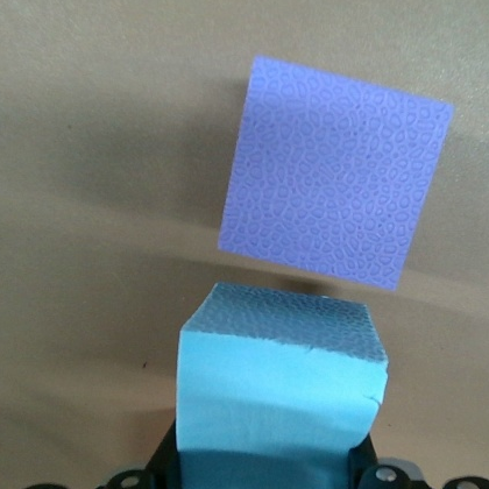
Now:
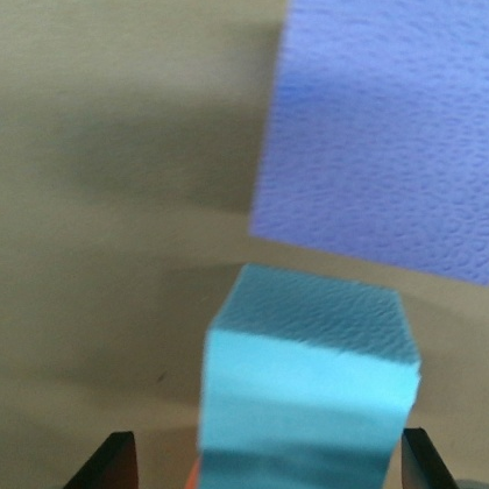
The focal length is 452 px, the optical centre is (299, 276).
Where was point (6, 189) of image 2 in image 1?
[16, 202]
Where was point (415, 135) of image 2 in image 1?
[337, 180]
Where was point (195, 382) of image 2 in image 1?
[172, 369]
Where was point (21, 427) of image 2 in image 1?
[18, 408]
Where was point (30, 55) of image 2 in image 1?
[43, 95]
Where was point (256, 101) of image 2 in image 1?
[228, 139]
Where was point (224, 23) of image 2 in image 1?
[203, 77]
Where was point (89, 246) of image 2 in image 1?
[85, 252]
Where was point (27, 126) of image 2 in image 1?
[37, 151]
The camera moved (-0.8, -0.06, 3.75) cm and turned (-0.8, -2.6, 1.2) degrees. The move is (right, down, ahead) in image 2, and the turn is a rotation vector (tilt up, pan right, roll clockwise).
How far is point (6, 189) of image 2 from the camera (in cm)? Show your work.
Same point in image 1: (16, 202)
Lens distortion: small
Without the rotation = (16, 202) rotated by (0.8, 2.6, -1.2) degrees = (42, 203)
Shift in x = 42 - 6 = 36 px
Pixels from centre = 42 - 299 = -257 px
Depth = (focal length * move right - pixels from centre * move ahead) / shift = (452 * (-0.8) - (-257) * 3.75) / 36 = (-361.6 - (-963.75)) / 36 = 602.15 / 36 = 16.7 cm
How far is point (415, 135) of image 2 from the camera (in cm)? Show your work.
Same point in image 1: (337, 180)
Lens distortion: small
Without the rotation = (337, 180) rotated by (0.8, 2.6, -1.2) degrees = (356, 172)
Shift in x = 356 - 415 = -59 px
Pixels from centre = 356 - 299 = 57 px
Depth = (focal length * move right - pixels from centre * move ahead) / shift = (452 * (-0.8) - 57 * 3.75) / (-59) = (-361.6 - 213.75) / (-59) = -575.35 / (-59) = 9.8 cm
